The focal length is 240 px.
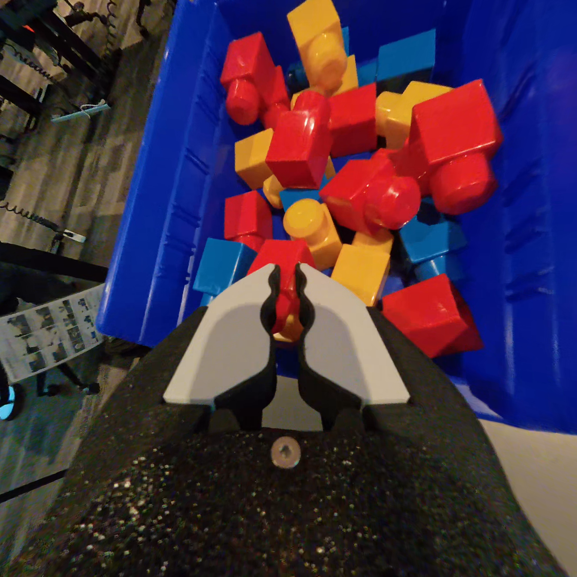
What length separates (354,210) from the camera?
148mm

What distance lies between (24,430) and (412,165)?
2.549m

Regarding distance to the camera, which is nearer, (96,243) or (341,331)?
(341,331)

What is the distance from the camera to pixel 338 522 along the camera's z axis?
41mm

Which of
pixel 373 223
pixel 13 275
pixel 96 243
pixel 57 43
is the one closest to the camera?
pixel 373 223

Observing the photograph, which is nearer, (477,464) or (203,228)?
(477,464)

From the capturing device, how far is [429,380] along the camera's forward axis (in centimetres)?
6.9

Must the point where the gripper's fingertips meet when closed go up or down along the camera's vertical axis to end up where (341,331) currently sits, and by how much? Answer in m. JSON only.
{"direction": "down", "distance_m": 0.025}

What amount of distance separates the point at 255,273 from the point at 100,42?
3801 mm

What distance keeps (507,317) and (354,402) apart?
9.2 cm

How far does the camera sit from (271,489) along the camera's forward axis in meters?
0.045

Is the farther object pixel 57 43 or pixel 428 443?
pixel 57 43

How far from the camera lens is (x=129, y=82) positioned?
2019 millimetres

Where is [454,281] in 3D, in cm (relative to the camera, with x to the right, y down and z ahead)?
(9.6, -0.4, 14.0)

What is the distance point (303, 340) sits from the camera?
82 millimetres

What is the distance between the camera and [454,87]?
0.185m

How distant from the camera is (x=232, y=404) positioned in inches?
2.57

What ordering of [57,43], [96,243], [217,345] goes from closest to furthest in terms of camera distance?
[217,345], [96,243], [57,43]

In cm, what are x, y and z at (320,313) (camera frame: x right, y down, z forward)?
(1.2, 1.0, 9.3)

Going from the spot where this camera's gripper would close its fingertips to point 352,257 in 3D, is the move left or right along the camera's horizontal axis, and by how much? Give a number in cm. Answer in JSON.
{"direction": "right", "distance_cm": 4.3}

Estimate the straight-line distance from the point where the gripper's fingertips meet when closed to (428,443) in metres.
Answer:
0.104

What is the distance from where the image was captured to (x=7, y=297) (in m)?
1.095

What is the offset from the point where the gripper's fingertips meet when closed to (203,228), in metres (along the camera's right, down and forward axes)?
(-0.069, -0.039, 0.054)

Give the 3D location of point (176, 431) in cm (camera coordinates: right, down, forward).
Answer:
(-2.6, 3.3, 5.7)

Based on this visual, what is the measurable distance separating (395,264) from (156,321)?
17.6 centimetres

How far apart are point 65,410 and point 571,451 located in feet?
7.029

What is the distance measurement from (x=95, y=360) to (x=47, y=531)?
186.7 centimetres
